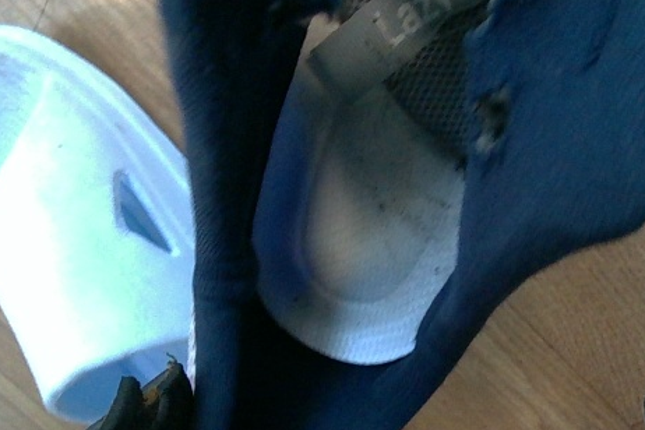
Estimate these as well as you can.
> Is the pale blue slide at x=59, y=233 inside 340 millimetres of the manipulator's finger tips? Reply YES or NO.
YES
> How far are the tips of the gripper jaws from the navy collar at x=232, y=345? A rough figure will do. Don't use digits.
Thirty-three millimetres
